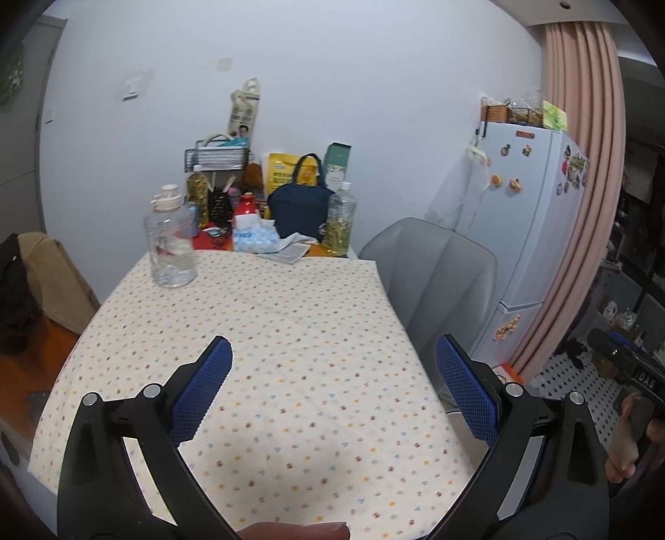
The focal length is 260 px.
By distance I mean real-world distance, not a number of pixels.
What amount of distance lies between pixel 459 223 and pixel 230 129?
49.16 inches

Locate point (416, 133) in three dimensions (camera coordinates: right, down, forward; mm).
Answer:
(413, -650, 1090)

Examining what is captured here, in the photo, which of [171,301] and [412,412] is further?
[171,301]

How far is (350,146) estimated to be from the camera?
1.007 m

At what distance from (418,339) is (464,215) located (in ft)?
2.715

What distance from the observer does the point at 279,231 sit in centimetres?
83.5

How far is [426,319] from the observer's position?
2.534ft

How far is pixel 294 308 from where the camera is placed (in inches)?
21.27

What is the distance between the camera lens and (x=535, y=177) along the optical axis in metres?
0.802

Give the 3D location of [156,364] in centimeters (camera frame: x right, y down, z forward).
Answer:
(-29.1, 16.3, 32.5)

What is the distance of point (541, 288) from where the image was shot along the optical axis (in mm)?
1029

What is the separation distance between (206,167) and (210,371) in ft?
3.266

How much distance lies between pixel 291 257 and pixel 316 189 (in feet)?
0.826

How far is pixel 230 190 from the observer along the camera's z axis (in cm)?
93.7

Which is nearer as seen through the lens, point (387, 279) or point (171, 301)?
point (171, 301)

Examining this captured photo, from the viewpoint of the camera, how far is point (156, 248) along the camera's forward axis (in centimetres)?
46.6

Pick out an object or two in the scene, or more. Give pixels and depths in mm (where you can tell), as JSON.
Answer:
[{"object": "green-tea bottle", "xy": [342, 224], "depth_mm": 782}, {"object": "dotted tablecloth", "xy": [266, 332], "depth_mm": 457}, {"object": "navy bag", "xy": [301, 208], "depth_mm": 816}, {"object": "clear jug", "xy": [171, 254]}, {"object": "tissue pack", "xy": [254, 241], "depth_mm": 712}]

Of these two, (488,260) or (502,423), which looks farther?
(488,260)
